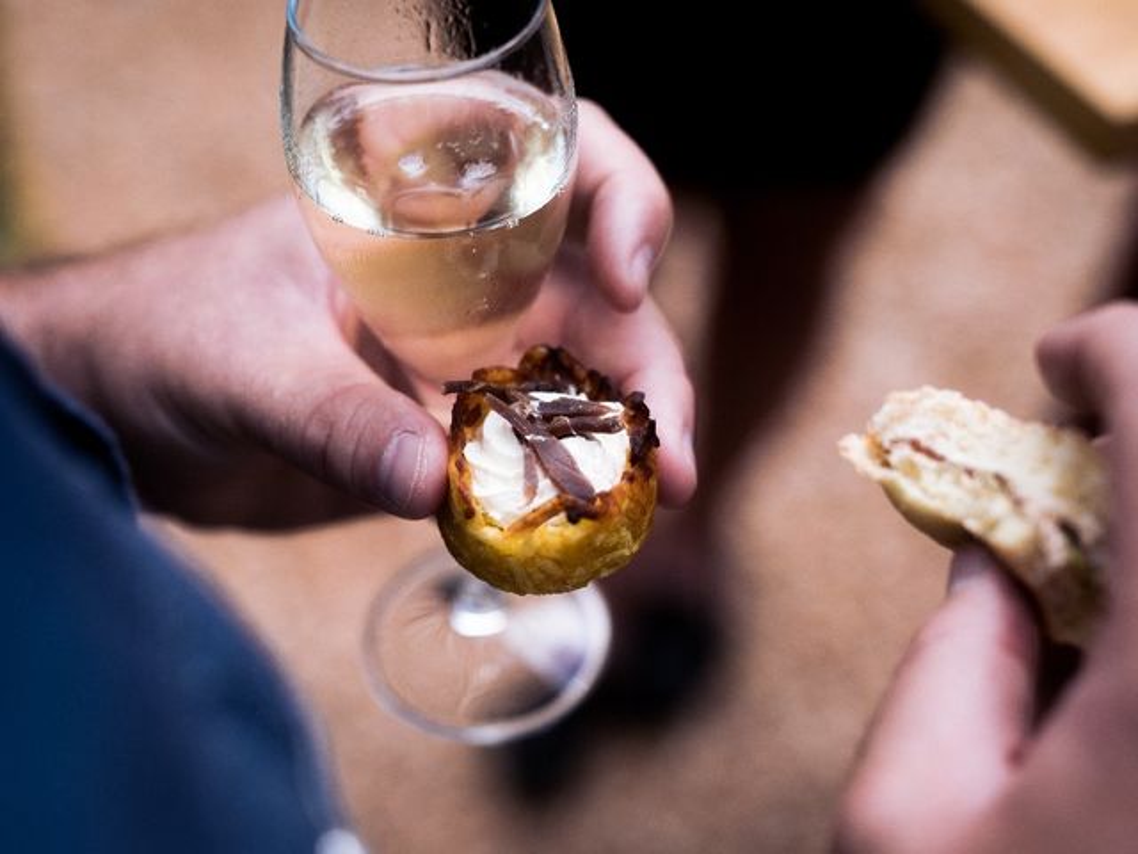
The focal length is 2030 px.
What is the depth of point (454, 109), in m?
0.430
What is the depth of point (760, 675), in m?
0.716
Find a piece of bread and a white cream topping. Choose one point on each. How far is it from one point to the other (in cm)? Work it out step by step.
Piece of bread: at (996, 495), depth ≈ 40.1 cm
White cream topping: at (509, 463), depth ≈ 40.9 cm
Gap across the image ≈ 9.7 cm
Depth gap = 40.9 - 40.1 = 0.8 cm
Straight-line distance = sqrt(gap across the image^2 + depth gap^2) = sqrt(9.7^2 + 0.8^2) = 9.7 cm
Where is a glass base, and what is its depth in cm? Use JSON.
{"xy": [480, 653], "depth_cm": 56.7}
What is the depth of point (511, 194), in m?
0.429
